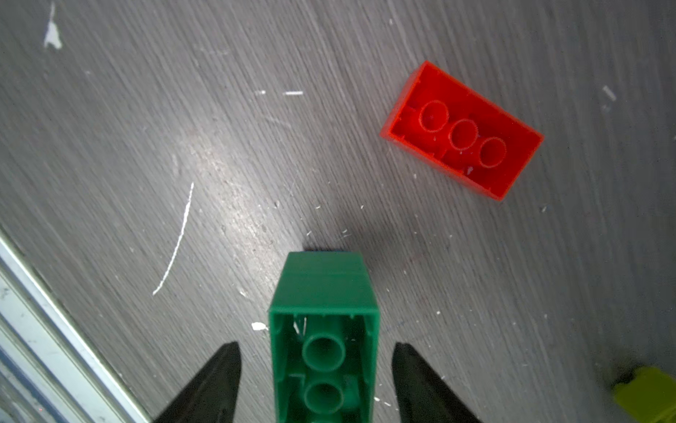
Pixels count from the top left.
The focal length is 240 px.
The 3D distance between point <201, 168> and the grey counter at <136, 147> comes to 4 centimetres.
The range from the camera to the grey counter at <136, 147> is 13 centimetres.
From the viewpoint of this photo, point <84, 287> is 15 centimetres away.
